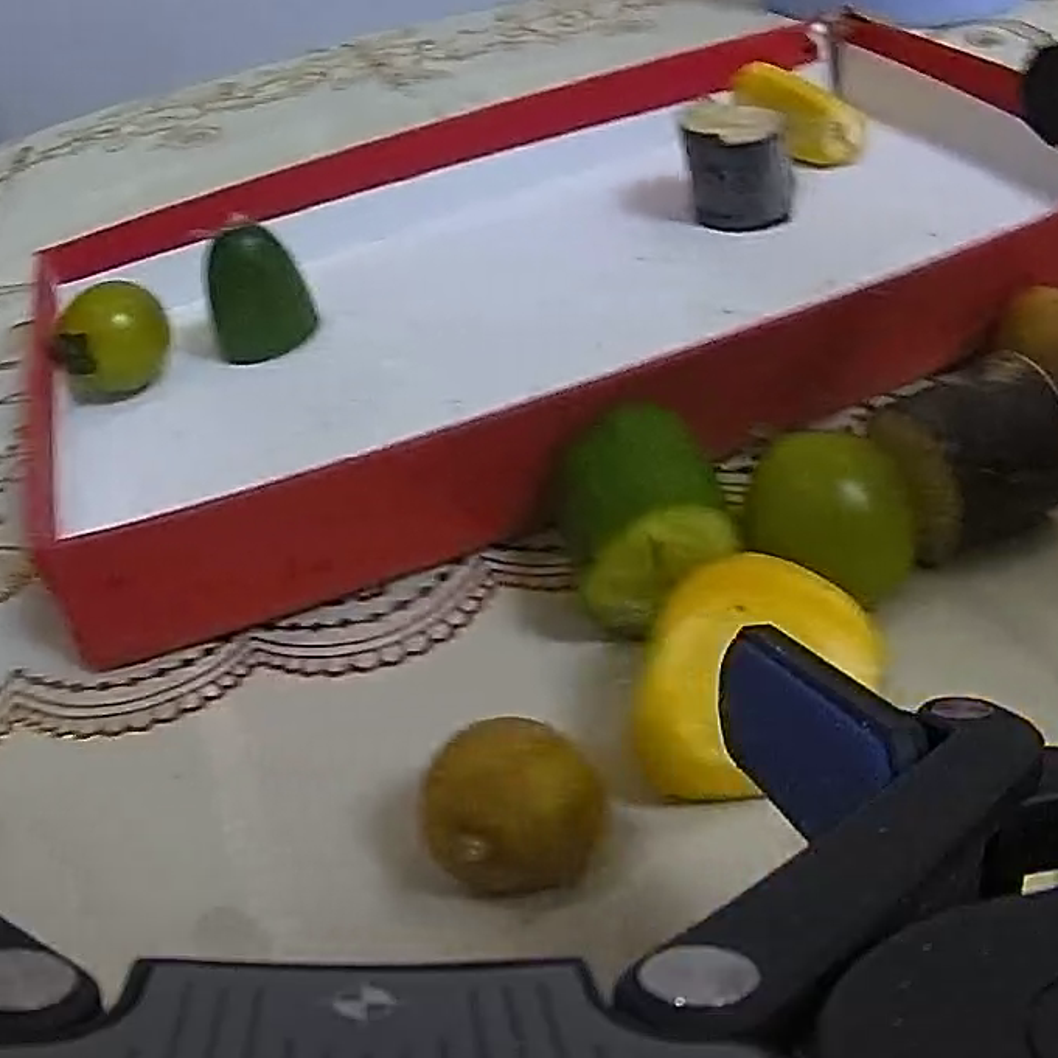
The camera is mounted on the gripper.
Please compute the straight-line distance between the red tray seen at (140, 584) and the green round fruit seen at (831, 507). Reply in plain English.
I'd say 0.136 metres.
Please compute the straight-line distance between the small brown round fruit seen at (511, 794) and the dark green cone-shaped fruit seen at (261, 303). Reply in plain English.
I'd say 0.202 metres.
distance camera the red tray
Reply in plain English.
0.232 metres from the camera.
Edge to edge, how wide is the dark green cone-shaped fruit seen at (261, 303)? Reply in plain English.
The dark green cone-shaped fruit seen at (261, 303): about 0.029 metres.
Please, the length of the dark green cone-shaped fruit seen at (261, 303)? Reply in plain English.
Estimated 0.041 metres.
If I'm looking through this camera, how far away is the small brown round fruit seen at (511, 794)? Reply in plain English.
Depth: 0.164 metres.
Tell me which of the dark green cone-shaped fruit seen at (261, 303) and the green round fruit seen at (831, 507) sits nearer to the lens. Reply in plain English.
The green round fruit is closer to the camera.
